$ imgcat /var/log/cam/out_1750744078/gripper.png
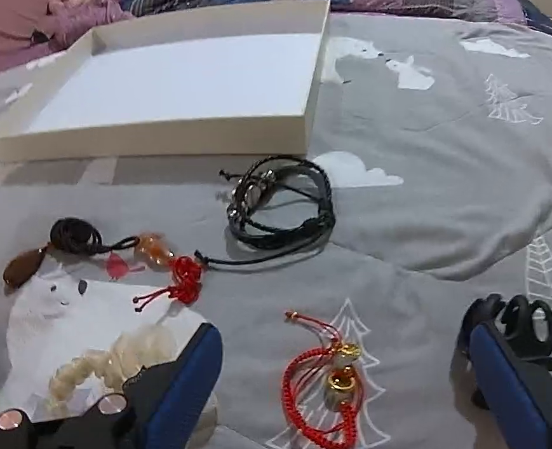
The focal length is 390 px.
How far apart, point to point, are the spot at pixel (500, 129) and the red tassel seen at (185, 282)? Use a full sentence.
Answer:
Between the spot at pixel (500, 129) and the red tassel seen at (185, 282), the distance is 0.25 m.
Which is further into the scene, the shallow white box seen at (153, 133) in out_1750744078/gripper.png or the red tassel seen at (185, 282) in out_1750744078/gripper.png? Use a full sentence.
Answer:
Between the shallow white box seen at (153, 133) in out_1750744078/gripper.png and the red tassel seen at (185, 282) in out_1750744078/gripper.png, the more distant from the lens is the shallow white box.
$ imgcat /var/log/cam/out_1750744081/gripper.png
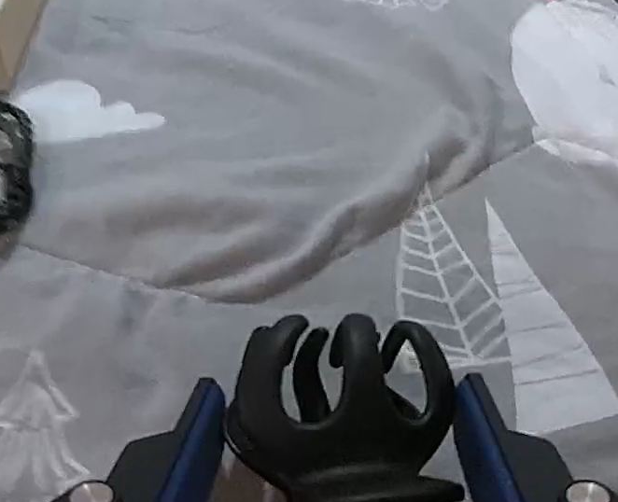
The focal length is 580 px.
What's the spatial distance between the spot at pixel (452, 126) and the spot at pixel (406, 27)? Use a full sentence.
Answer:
The distance from the spot at pixel (452, 126) to the spot at pixel (406, 27) is 0.06 m.
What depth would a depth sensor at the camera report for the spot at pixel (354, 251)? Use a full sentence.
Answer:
From the look of it, the spot at pixel (354, 251) is 0.17 m from the camera.
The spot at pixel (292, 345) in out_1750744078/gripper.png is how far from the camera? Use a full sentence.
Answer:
The spot at pixel (292, 345) in out_1750744078/gripper.png lies at roughly 0.19 m from the camera.
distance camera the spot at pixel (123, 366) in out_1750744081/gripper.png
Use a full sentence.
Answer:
The scene depth at the spot at pixel (123, 366) in out_1750744081/gripper.png is 0.14 m.
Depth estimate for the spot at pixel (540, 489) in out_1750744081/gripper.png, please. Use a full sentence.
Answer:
The z-distance from the camera to the spot at pixel (540, 489) in out_1750744081/gripper.png is 0.08 m.
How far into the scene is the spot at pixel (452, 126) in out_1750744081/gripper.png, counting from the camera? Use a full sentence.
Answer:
The camera's distance to the spot at pixel (452, 126) in out_1750744081/gripper.png comes out to 0.21 m.
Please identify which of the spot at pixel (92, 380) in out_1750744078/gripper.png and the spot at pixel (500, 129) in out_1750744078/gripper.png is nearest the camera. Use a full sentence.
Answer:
Of the two, the spot at pixel (92, 380) in out_1750744078/gripper.png and the spot at pixel (500, 129) in out_1750744078/gripper.png, the one nearest the camera is the spot at pixel (92, 380) in out_1750744078/gripper.png.
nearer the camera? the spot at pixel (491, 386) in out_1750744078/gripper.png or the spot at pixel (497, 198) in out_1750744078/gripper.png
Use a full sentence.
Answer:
Comparing the spot at pixel (491, 386) in out_1750744078/gripper.png with the spot at pixel (497, 198) in out_1750744078/gripper.png, the nearer to the camera is the spot at pixel (491, 386) in out_1750744078/gripper.png.
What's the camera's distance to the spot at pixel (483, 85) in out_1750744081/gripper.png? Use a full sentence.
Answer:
The distance between the lens and the spot at pixel (483, 85) in out_1750744081/gripper.png is 0.22 m.
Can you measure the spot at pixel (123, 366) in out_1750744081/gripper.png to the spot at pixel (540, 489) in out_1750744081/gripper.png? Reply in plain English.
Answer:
Straight-line distance, the spot at pixel (123, 366) in out_1750744081/gripper.png to the spot at pixel (540, 489) in out_1750744081/gripper.png: 0.11 m.
